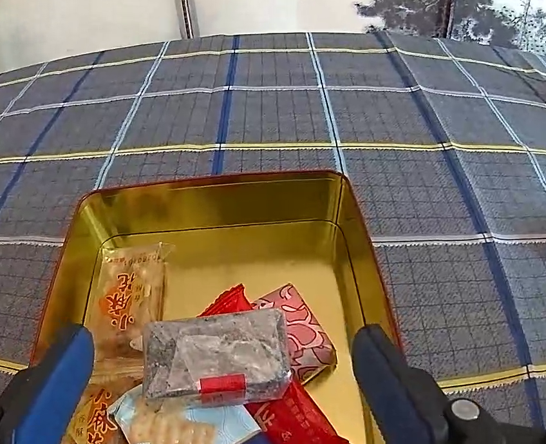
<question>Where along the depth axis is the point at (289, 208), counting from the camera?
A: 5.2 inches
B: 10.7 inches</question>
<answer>B</answer>
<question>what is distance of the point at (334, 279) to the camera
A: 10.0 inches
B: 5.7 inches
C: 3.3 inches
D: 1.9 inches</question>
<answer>A</answer>
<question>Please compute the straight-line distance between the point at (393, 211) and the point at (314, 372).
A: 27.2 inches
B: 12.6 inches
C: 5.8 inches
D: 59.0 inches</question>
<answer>C</answer>
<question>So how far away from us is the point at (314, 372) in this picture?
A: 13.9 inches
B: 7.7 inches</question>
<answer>B</answer>
